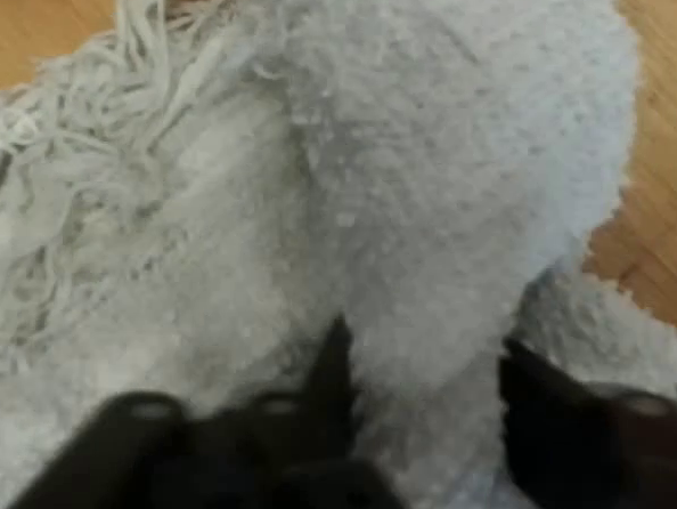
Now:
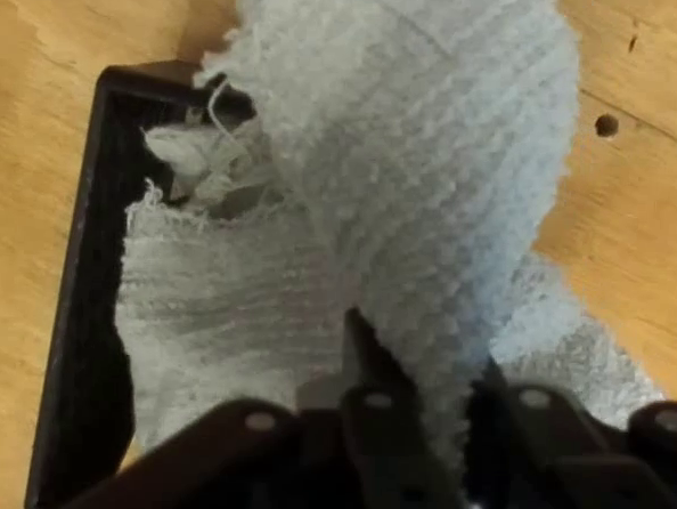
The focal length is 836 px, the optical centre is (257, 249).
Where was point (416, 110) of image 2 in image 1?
moved
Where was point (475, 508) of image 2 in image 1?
on the gripper
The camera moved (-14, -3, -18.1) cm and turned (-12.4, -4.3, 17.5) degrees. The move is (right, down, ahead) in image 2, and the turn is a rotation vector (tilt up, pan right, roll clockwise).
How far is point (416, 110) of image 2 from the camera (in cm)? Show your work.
Match in image 1: it moved, so can't triangulate
Depth by eye ≈ 14.4 cm
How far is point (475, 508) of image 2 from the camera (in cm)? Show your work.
Match in image 1: it moves with the camera, so can't triangulate
Depth by eye ≈ 14.0 cm
